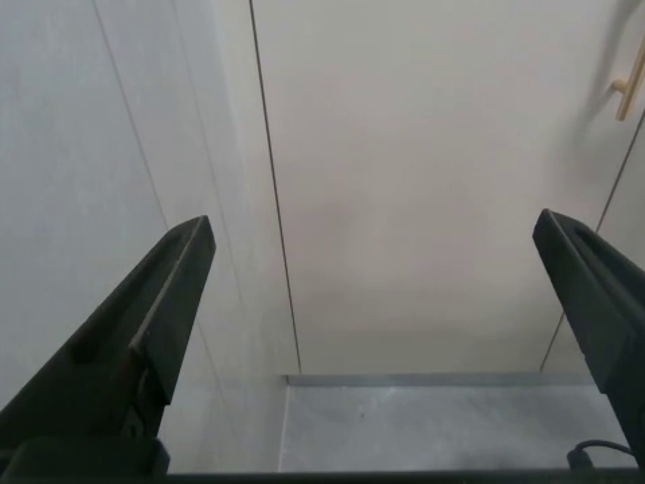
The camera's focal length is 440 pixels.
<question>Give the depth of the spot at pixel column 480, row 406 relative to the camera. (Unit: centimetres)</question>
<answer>~75.8 cm</answer>
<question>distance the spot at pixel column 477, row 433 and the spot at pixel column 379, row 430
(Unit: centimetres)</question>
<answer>~16.7 cm</answer>
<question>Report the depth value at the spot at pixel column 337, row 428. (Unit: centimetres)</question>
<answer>~74.3 cm</answer>
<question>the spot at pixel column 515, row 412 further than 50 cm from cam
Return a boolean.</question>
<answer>true</answer>
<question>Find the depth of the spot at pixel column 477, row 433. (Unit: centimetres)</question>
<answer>~72.8 cm</answer>
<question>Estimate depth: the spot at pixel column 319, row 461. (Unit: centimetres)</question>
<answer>~70.9 cm</answer>
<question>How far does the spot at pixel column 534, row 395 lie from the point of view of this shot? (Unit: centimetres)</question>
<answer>~77.1 cm</answer>
